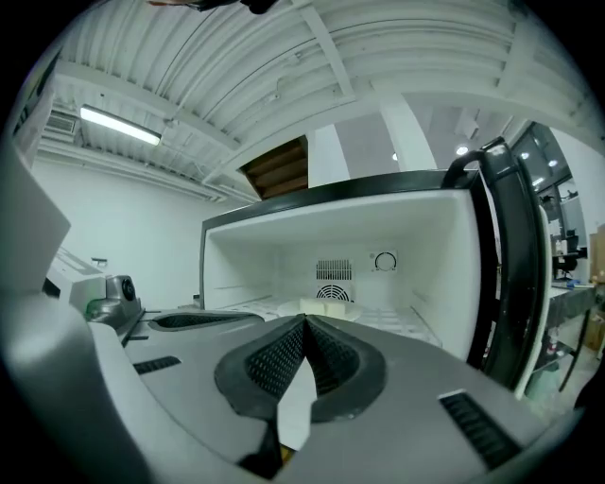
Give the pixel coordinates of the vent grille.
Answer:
(334,268)

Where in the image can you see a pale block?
[330, 306]

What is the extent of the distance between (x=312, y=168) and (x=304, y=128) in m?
0.67

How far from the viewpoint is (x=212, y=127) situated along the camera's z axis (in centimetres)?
171.3

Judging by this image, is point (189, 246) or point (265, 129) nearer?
point (265, 129)

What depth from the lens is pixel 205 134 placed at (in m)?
1.67

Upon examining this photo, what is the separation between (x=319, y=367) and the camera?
84 mm

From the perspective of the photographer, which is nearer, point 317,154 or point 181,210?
point 317,154

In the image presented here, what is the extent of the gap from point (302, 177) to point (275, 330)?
2.98 meters

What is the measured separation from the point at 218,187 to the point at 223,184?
0.14 metres

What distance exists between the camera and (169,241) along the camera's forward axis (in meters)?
2.69

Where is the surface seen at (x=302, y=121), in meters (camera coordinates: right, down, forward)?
(-0.009, -1.713, 1.585)

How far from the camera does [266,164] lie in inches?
99.90

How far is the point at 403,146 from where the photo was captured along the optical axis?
0.95 meters

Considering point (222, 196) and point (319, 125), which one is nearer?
point (319, 125)

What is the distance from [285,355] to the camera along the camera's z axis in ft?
0.25

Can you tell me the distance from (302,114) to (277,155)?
0.96m

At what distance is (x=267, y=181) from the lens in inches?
115.47

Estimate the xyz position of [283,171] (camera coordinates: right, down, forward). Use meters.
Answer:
(-0.411, -1.515, 2.661)
